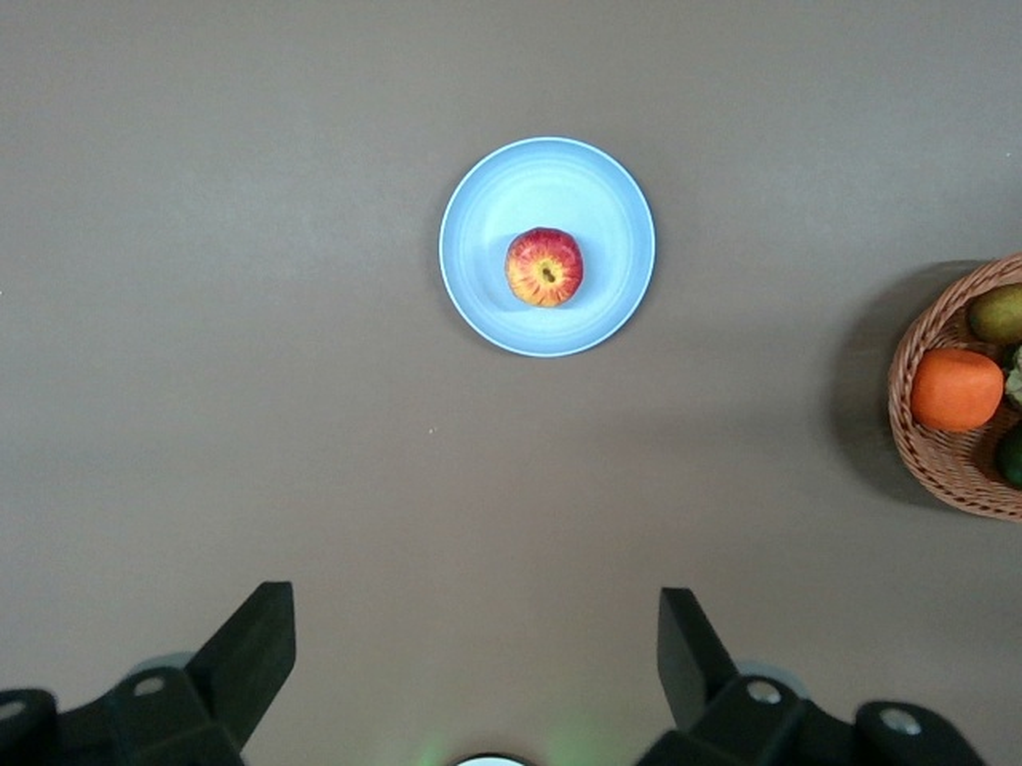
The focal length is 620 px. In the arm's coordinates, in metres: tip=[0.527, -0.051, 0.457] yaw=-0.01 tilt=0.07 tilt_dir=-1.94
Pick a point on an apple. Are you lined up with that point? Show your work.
Apple: at (545, 256)
Where the gripper would land: (517, 380)
Offset right in the image ≈ 0.028 m
Offset up in the image ≈ 0.117 m
Image right, in the arm's axes = (cos(yaw), sin(yaw)) = (cos(-0.01), sin(-0.01)) = (1.000, -0.010)
Image up, in the arm's axes = (-sin(yaw), cos(yaw)) = (0.010, 1.000)
Move = offset right * image right + offset up * image up = 0.028 * (1.000, -0.010) + 0.117 * (0.010, 1.000) = (0.029, 0.117) m
Goal = tip + move = (0.527, -0.051) + (0.029, 0.117) = (0.556, 0.066) m
Length of the move = sqrt(0.029^2 + 0.117^2) = 0.121 m
Lined up (within 0.02 m)? 0.121 >= 0.02, so no
